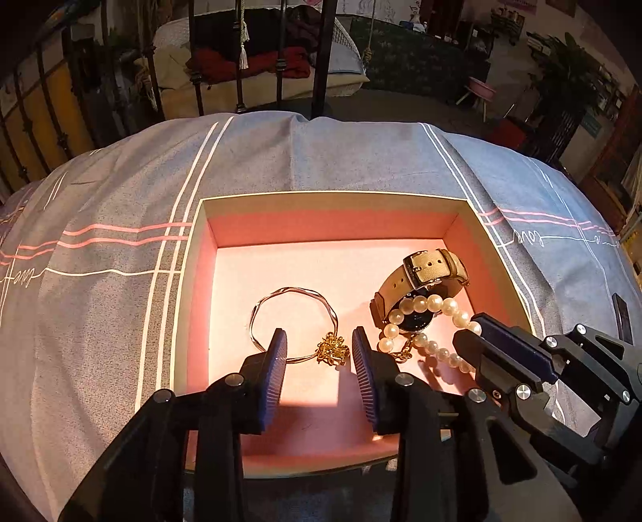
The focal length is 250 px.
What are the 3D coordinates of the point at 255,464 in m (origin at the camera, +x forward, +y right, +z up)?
(0.102, -0.036, -0.107)

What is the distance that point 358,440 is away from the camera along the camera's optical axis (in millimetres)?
117

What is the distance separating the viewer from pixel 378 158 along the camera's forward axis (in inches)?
9.97

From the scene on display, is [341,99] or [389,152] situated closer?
[389,152]

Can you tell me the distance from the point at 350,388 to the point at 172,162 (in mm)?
264

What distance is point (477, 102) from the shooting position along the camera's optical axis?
188.0cm

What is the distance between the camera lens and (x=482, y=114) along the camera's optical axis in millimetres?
1879

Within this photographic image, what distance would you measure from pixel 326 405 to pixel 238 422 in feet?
0.26

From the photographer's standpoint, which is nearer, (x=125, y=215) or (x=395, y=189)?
(x=125, y=215)

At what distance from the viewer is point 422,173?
0.25m

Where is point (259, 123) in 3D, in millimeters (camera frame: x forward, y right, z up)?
(267, -78, 187)

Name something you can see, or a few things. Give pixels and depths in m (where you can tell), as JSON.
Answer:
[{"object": "thin gold bangle", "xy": [292, 323]}, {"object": "pink-lined cardboard box", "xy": [333, 225], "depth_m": 0.175}]

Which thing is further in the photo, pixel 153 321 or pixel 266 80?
pixel 266 80

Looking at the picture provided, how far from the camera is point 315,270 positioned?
175mm

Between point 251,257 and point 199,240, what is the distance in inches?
1.84

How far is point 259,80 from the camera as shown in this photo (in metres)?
0.84

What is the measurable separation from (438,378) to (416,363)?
2.0 cm

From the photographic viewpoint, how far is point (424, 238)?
0.663 feet
